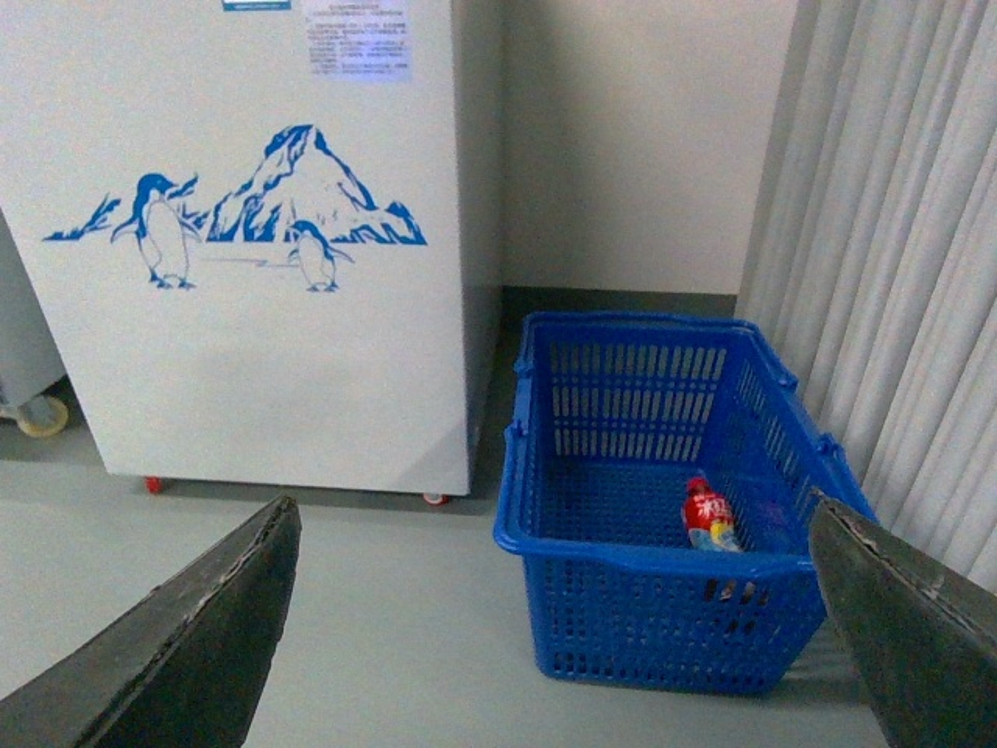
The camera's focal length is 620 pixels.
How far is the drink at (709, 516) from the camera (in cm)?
77.8
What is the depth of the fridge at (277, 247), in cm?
69.3
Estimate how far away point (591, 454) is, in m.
0.942
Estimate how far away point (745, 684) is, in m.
0.634
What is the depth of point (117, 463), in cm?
83.4
